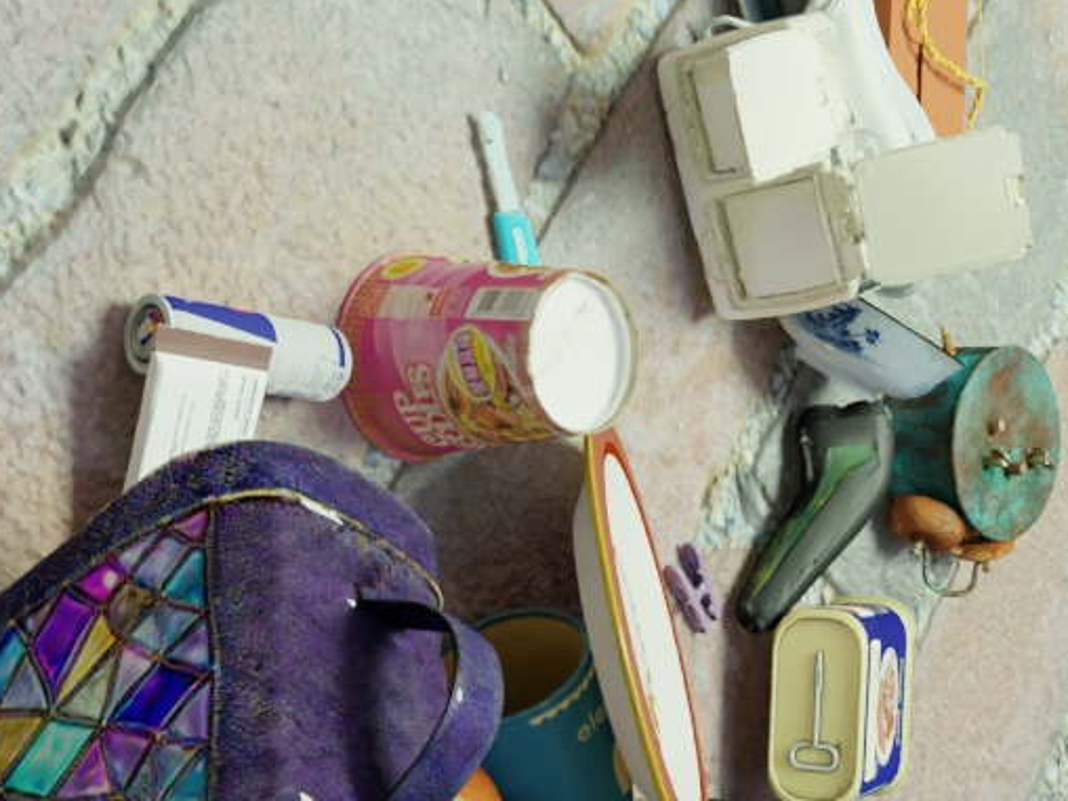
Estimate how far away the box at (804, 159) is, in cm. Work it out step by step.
Edge pixels: (690, 223), (1020, 140)
True span across the line of sight ≈ 16.3 cm
Span in the image = √((1020 − 690)² + (223 − 140)²) = 340 px
Focal length ≈ 1930 px
Distance from the camera = focal length × true span / span in the image = 1930 × 16.3 / 340 = 92.5 cm
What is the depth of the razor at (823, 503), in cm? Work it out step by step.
Edge pixels: (844, 404), (767, 632)
True span across the line of sight ≈ 13.5 cm
Span in the image = √((844 − 767)² + (632 − 404)²) = 241 px
Distance from the camera = focal length × true span / span in the image = 1930 × 13.5 / 241 = 108.1 cm
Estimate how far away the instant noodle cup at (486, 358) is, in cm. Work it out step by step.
Edge pixels: (335, 328), (633, 328)
True span across the line of sight ≈ 13.1 cm
Span in the image = 633 − 335 = 298 px
Distance from the camera = focal length × true span / span in the image = 1930 × 13.1 / 298 = 84.8 cm
